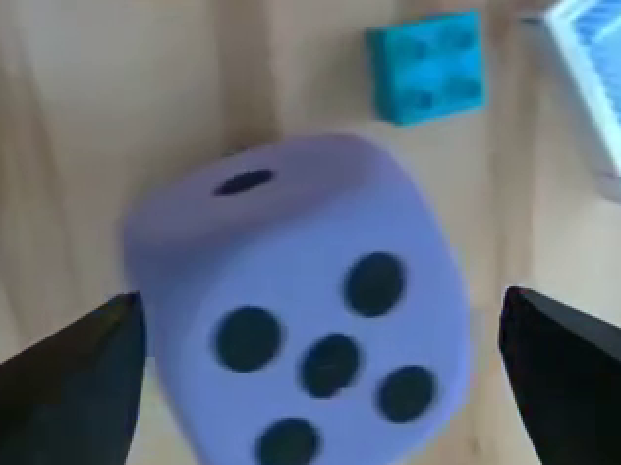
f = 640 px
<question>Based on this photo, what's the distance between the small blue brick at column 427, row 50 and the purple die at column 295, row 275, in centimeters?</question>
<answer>They're about 9.7 centimeters apart.</answer>
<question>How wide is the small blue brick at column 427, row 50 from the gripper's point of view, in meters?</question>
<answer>0.036 meters wide.</answer>
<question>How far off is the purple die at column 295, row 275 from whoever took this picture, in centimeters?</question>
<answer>Close to 14.7 centimeters.</answer>
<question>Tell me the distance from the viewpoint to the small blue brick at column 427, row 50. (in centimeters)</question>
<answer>Approximately 20.2 centimeters.</answer>
